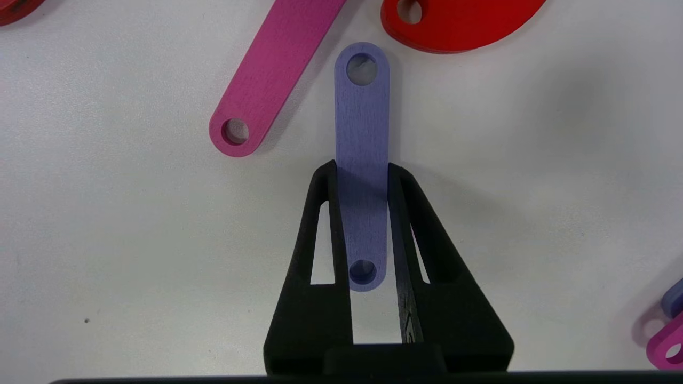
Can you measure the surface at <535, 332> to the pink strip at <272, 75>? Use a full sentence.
The pink strip at <272, 75> lies at a distance from the surface at <535, 332> of about 12.5 cm.
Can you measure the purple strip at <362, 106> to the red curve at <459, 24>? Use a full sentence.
The red curve at <459, 24> lies at a distance from the purple strip at <362, 106> of about 3.4 cm.
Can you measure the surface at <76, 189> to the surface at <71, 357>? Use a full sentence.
The surface at <71, 357> lies at a distance from the surface at <76, 189> of about 7.0 cm.
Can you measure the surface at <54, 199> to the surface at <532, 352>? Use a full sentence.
The surface at <532, 352> lies at a distance from the surface at <54, 199> of about 17.5 cm.
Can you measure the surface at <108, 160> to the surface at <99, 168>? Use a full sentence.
The surface at <99, 168> lies at a distance from the surface at <108, 160> of about 0.4 cm.
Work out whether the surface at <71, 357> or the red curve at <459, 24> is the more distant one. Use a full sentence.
Of the surface at <71, 357> and the red curve at <459, 24>, the one farther from the camera is the surface at <71, 357>.
